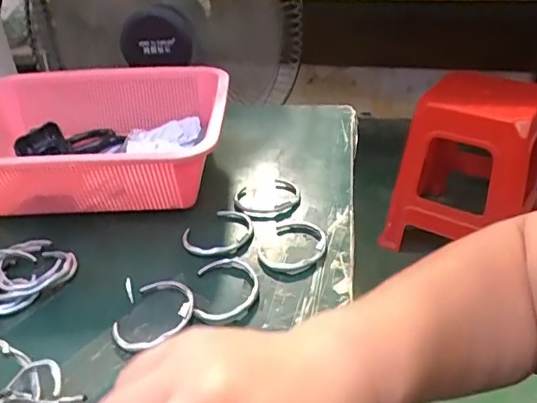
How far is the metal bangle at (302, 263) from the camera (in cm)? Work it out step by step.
Edge pixels: (258, 249), (326, 249)
Real size ~ 6.0 cm
Size in the image = 326 - 258 = 68 px
Focal length ~ 510 px
Depth = focal length * real size / size in the image = 510 * 6.0 / 68 = 45.0 cm
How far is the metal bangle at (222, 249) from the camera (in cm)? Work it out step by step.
Edge pixels: (188, 252), (250, 218)
Real size ~ 6.5 cm
Size in the image = sqrt((250 - 188)**2 + (252 - 218)**2) = 71 px
Depth = focal length * real size / size in the image = 510 * 6.5 / 71 = 46.7 cm
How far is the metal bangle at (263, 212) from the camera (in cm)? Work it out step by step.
Edge pixels: (235, 207), (299, 190)
Real size ~ 6.8 cm
Size in the image = sqrt((299 - 235)**2 + (207 - 190)**2) = 66 px
Depth = focal length * real size / size in the image = 510 * 6.8 / 66 = 52.5 cm
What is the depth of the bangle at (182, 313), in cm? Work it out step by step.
Edge pixels: (112, 338), (191, 291)
Real size ~ 7.0 cm
Size in the image = sqrt((191 - 112)**2 + (338 - 291)**2) = 92 px
Depth = focal length * real size / size in the image = 510 * 7.0 / 92 = 38.8 cm
